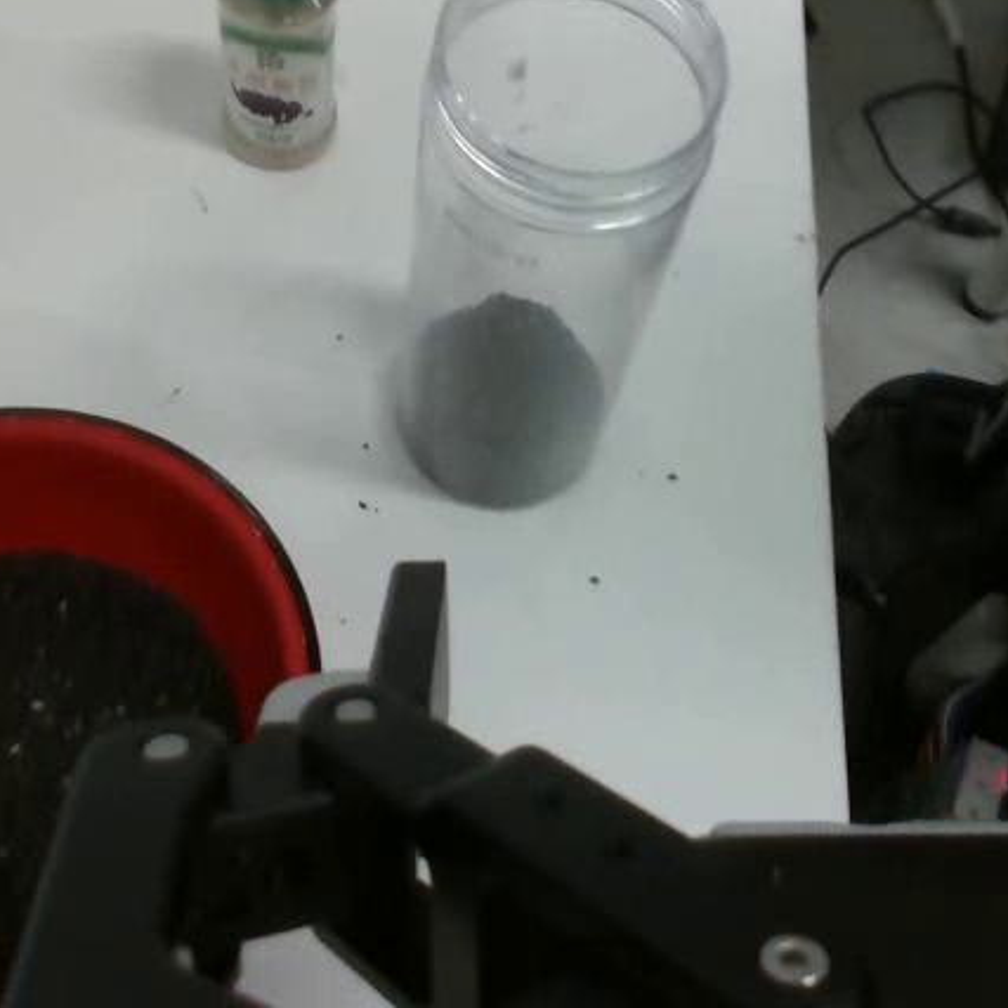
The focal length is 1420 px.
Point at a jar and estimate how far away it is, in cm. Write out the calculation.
Location: (563, 230)
Edge pixels: (416, 194), (669, 253)
Size in the image = sqrt((669 - 416)^2 + (253 - 194)^2) = 260 px
Real size: about 6.0 cm
Depth = focal length * real size / size in the image = 1420 * 6.0 / 260 = 32.8 cm
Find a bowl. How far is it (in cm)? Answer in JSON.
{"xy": [60, 475], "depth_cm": 38.3}
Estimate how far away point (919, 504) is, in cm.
91.9
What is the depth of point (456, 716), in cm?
41.4
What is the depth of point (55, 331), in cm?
45.0
